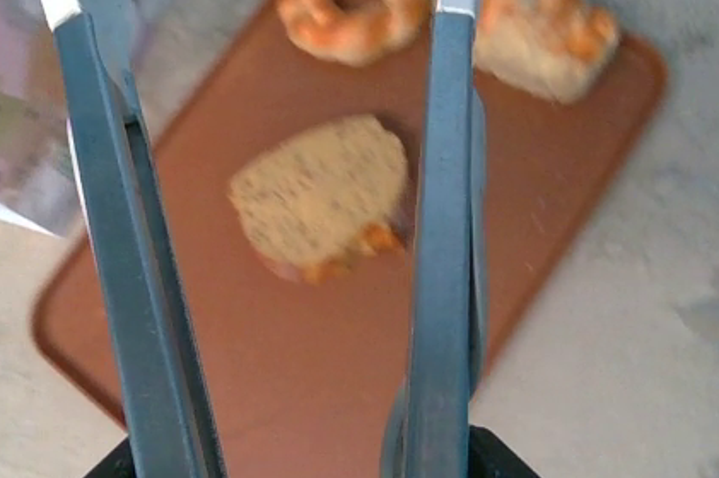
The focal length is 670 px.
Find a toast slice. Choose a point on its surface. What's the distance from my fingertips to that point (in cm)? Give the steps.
Where the fingertips would meet: at (309, 463), depth ≈ 9.6 cm
Toast slice: at (320, 204), depth ≈ 41.0 cm
Forward = object depth − fingertip depth = 41.0 − 9.6 = 31.4 cm
Right of the fingertips ≈ 1.1 cm
Down from the fingertips ≈ -5.2 cm
Distance = √(forward² + right² + down²) = √(31.4² + 1.1² + (-5.2)²) = 31.8 cm
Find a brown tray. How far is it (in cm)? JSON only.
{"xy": [304, 362], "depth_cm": 40.6}
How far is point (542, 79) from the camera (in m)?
0.401
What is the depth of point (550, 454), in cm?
36.4
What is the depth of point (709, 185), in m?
0.388
